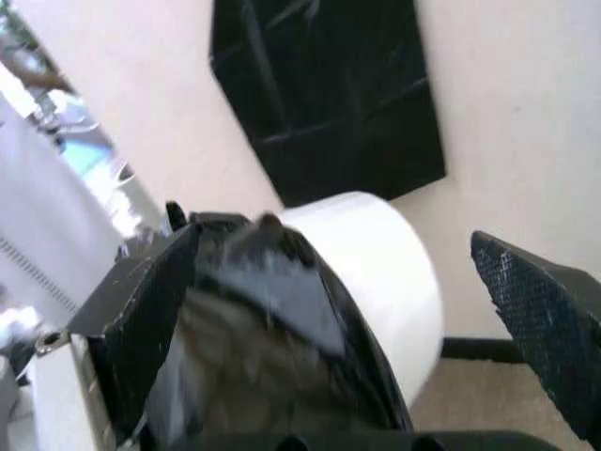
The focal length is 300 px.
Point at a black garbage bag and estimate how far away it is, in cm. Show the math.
Pixel: (324, 84)
Opposite edges: (231, 104), (429, 90)
Apparent size = sqrt((429 - 231)^2 + (104 - 90)^2) = 198 px
Real size: about 30.2 cm
Depth = focal length * real size / apparent size = 300 * 30.2 / 198 = 45.8 cm
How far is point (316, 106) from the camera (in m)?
0.44
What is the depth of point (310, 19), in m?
0.38
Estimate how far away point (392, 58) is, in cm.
37.0
